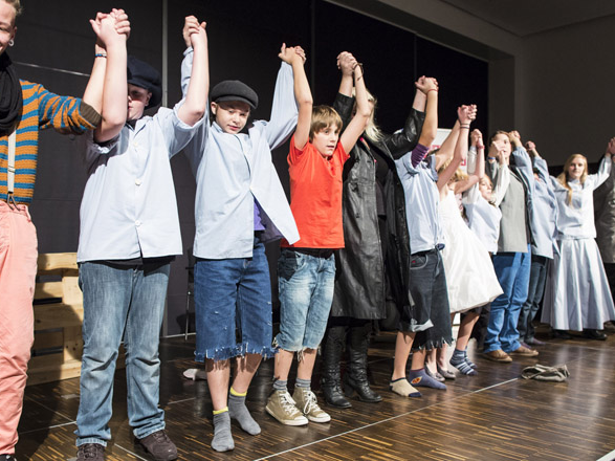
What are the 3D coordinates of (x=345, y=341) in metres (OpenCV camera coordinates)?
(0.19, 0.57, 3.10)

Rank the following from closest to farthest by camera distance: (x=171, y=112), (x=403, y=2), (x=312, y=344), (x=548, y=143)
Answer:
(x=171, y=112)
(x=312, y=344)
(x=403, y=2)
(x=548, y=143)

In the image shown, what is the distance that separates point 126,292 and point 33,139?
58 cm

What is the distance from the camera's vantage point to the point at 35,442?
2.32 meters

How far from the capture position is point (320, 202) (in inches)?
103

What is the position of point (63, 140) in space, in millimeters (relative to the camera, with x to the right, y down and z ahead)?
(-1938, -711, 4712)

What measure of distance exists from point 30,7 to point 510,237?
3.94 metres

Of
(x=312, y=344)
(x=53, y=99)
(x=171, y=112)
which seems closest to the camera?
(x=53, y=99)

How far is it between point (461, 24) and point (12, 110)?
26.5 feet

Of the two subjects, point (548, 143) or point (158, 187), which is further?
point (548, 143)

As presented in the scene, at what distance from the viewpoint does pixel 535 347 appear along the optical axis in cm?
478

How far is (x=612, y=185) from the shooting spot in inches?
227

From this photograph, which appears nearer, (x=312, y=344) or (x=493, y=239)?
(x=312, y=344)

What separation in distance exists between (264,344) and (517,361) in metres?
2.41

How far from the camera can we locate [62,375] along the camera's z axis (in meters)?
3.53

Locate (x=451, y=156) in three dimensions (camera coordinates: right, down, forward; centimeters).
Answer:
(84, -43, 352)

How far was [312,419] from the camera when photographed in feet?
8.59

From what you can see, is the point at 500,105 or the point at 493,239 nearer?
the point at 493,239

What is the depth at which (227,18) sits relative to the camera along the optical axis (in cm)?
581

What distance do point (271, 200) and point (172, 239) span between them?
0.49 metres

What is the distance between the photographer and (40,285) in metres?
3.51

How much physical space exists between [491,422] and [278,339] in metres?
1.02

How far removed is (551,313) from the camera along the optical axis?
17.2 feet
